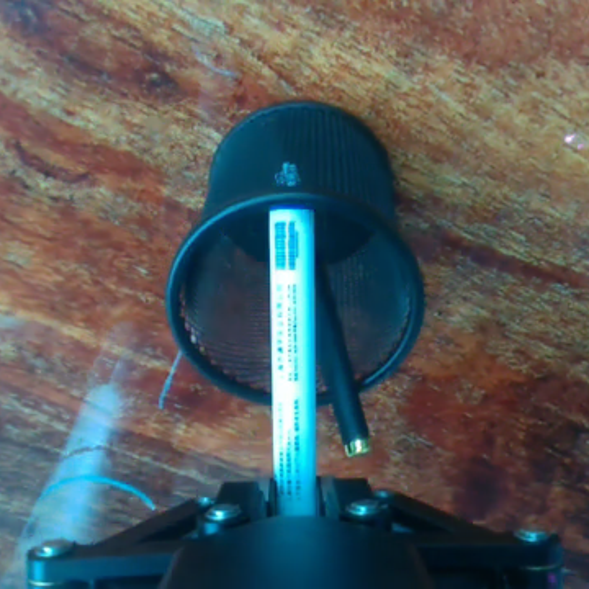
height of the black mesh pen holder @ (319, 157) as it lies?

~104 mm

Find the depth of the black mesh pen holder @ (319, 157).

~262 mm

